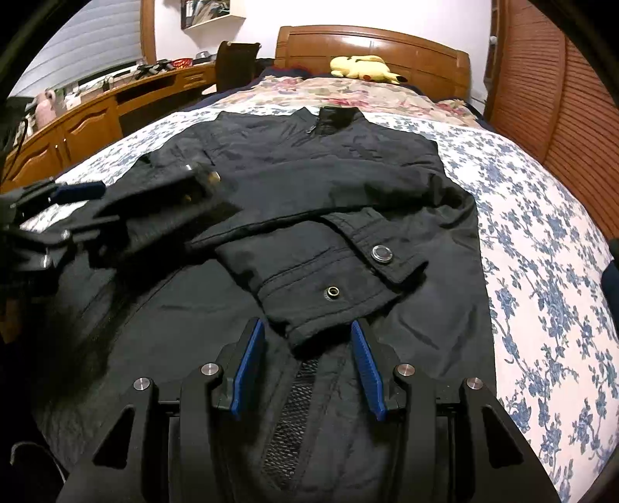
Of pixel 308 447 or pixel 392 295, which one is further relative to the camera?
pixel 392 295

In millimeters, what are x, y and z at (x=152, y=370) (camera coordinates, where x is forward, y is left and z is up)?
(110, 93, -65)

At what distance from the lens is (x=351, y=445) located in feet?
0.289

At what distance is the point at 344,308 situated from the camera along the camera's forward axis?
0.134m

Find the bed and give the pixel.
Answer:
(542, 248)

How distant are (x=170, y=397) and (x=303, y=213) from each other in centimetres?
14.3

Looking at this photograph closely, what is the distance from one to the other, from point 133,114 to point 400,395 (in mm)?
1561

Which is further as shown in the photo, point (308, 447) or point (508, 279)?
point (508, 279)

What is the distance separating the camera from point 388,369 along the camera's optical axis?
0.256 feet

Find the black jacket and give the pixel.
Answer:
(310, 186)

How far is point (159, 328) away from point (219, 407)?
9.8 centimetres

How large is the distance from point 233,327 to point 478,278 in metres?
0.195

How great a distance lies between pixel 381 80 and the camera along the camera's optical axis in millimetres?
1132

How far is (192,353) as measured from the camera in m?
0.122

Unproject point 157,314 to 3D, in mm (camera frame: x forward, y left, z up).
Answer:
(136, 103, -36)

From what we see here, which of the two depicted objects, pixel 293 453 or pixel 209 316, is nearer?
pixel 293 453

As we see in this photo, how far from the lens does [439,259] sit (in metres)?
0.179

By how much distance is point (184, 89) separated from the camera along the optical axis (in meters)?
1.133

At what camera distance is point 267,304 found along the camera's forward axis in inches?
5.23
